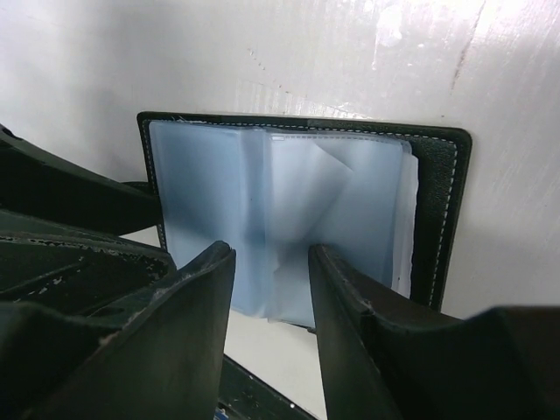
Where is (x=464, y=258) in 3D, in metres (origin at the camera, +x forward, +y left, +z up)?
(0.122, -0.066, -0.018)

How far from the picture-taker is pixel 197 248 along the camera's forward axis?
188 millimetres

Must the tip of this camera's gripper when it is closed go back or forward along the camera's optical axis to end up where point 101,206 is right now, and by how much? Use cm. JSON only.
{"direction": "forward", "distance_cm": 3.1}

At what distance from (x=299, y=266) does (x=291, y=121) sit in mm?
64

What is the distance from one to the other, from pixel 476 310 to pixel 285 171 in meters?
0.089

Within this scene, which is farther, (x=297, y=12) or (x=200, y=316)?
(x=297, y=12)

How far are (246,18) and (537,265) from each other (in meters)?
0.137

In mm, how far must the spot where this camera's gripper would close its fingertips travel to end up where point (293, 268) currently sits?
16

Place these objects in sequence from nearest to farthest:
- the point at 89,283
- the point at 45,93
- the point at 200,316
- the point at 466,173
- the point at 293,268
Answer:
the point at 200,316 < the point at 466,173 < the point at 89,283 < the point at 293,268 < the point at 45,93

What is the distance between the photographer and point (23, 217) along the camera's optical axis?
0.402ft

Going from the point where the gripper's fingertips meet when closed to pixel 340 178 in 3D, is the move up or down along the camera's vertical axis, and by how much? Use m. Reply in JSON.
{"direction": "up", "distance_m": 0.029}

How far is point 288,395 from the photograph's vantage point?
0.660ft

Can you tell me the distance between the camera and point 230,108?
0.153m

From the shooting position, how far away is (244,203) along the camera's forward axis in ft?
0.514

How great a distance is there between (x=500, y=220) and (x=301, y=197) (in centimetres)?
7.0

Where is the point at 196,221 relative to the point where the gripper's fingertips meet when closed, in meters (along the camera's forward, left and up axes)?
(0.031, 0.040, 0.011)

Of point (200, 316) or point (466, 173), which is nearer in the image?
point (200, 316)

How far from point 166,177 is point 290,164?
0.078 m

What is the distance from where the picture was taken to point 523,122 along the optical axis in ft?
0.328

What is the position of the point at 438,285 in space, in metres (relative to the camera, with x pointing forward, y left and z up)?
(0.129, -0.061, -0.030)

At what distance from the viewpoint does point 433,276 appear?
0.420ft

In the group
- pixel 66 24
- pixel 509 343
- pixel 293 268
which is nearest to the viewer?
pixel 509 343

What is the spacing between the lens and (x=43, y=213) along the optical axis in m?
0.170

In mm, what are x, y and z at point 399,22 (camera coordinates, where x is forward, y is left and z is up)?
(108, -39, 59)

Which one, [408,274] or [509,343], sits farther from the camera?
[408,274]

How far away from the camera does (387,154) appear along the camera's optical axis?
115 mm

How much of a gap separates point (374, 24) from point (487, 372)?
0.110 metres
